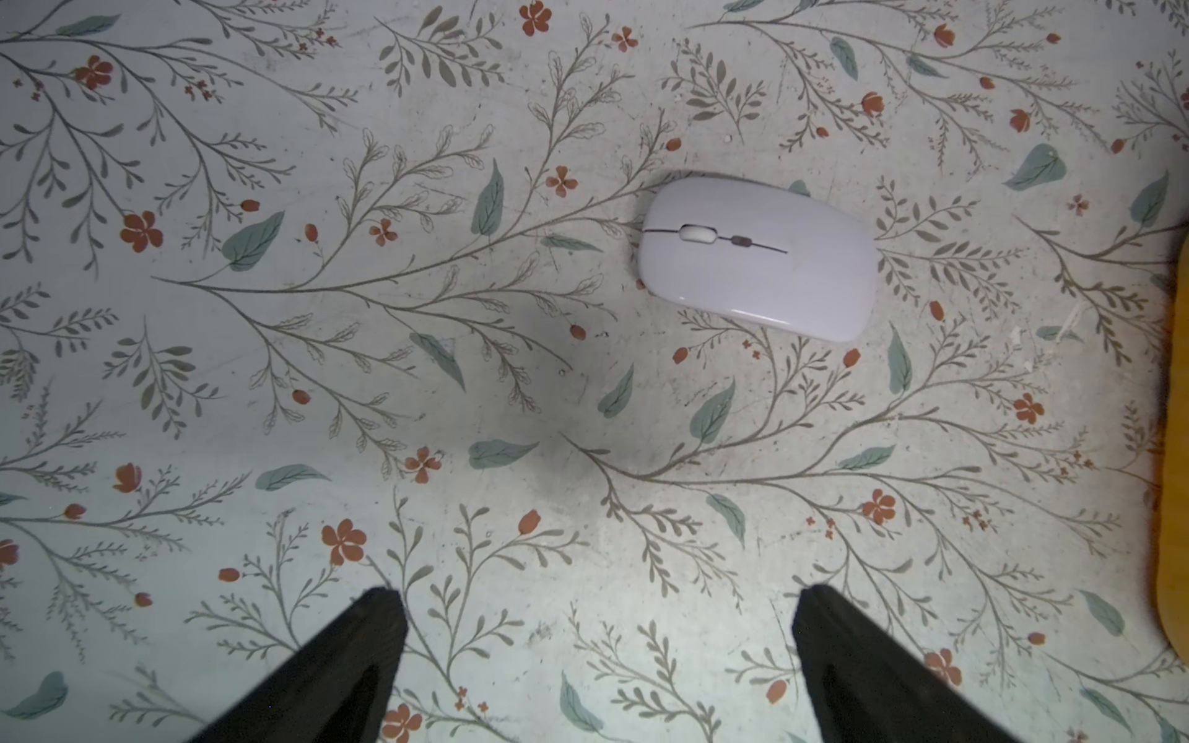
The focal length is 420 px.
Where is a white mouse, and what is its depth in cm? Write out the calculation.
Pixel: (749, 251)
Edge pixels: (643, 226), (876, 282)
Span in the image = sqrt((876 - 643)^2 + (282 - 226)^2) = 240 px
Actual span ≈ 10.8 cm
Depth = focal length * actual span / span in the image = 420 * 10.8 / 240 = 18.9 cm
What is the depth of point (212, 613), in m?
0.181
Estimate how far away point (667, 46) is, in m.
0.208
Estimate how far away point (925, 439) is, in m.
0.199
